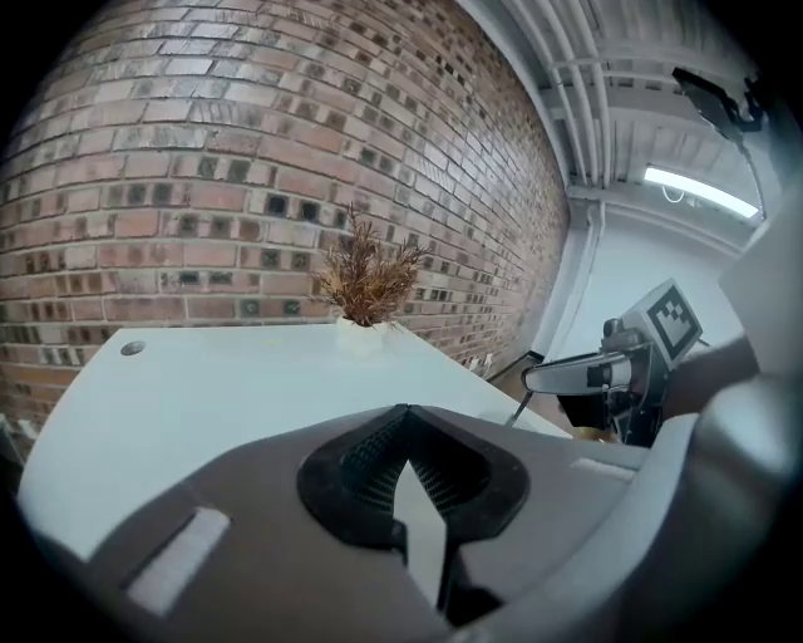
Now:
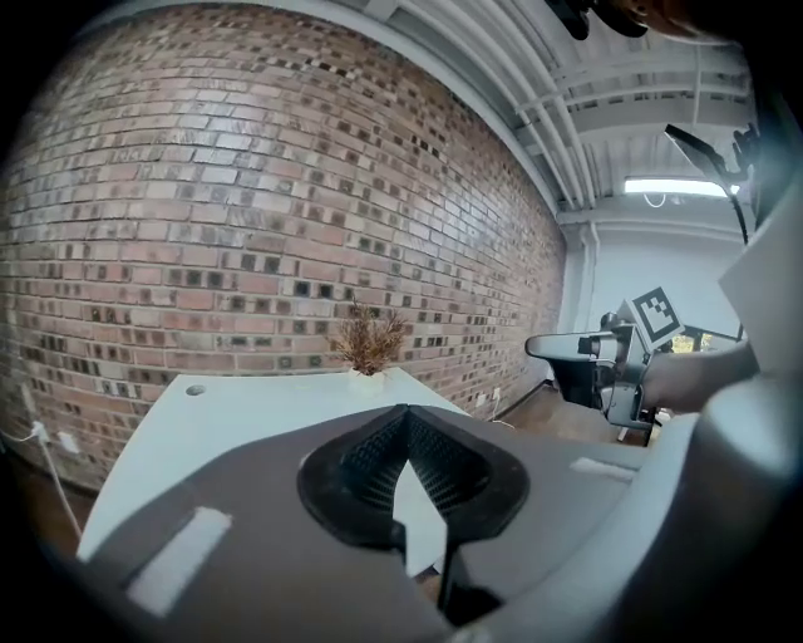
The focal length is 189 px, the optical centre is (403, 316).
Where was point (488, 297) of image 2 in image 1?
[497, 254]
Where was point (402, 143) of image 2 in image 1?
[424, 59]
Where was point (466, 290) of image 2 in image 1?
[477, 241]
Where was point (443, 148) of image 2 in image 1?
[469, 78]
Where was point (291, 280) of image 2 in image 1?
[263, 193]
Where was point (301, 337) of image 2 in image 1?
[273, 273]
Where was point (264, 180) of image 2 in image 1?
[245, 69]
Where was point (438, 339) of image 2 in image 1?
[442, 293]
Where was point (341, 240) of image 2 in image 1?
[337, 147]
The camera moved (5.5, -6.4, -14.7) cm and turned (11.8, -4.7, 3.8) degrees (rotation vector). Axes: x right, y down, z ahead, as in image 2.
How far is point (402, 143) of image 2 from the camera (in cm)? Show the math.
In image 1: (424, 59)
Lens distortion: too large to triangulate
Depth ~ 63.0 cm
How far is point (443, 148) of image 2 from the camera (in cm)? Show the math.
In image 1: (469, 78)
Lens distortion: too large to triangulate
Depth ~ 75.3 cm
